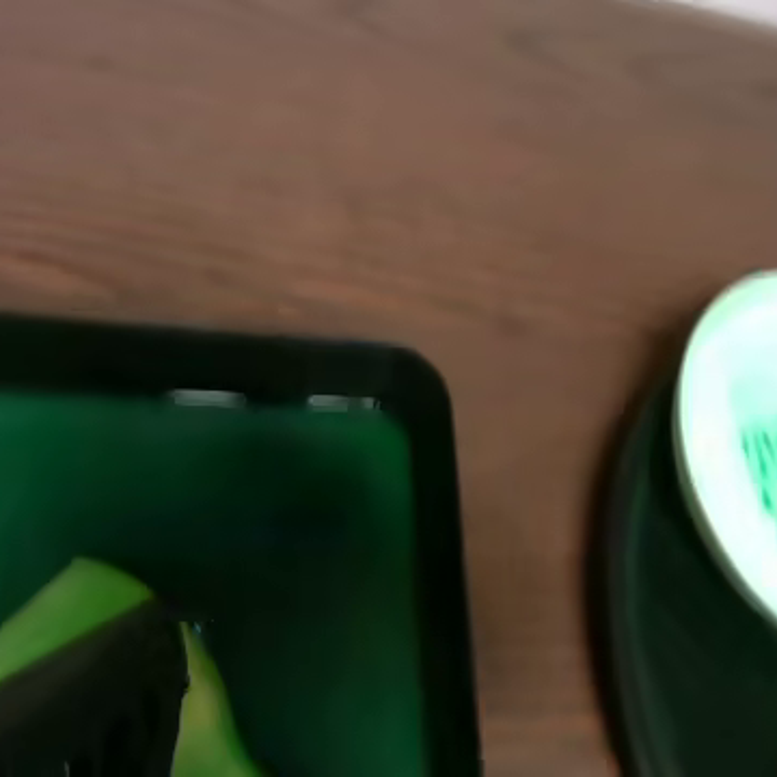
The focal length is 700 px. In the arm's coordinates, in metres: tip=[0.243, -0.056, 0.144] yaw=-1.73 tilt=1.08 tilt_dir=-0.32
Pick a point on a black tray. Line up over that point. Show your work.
Black tray: at (693, 665)
Where the gripper would land: (340, 763)
Offset right in the picture ≈ 0.128 m
Offset up in the picture ≈ 0.039 m
Picture right, in the arm's axes = (cos(yaw), sin(yaw)) = (cos(-1.73), sin(-1.73)) = (-0.159, -0.987)
Picture up, in the arm's axes = (-sin(yaw), cos(yaw)) = (0.987, -0.159)
Move = offset right × picture right + offset up × picture up = 0.128 × (-0.159, -0.987) + 0.039 × (0.987, -0.159) = (0.018, -0.133) m
Target = tip + move = (0.243, -0.056) + (0.018, -0.133) = (0.261, -0.189) m
Distance to move = √(0.018² + (-0.133)²) = 0.134 m
Lined up to begin with (within 0.02 m)? 0.134 ≥ 0.02, so no
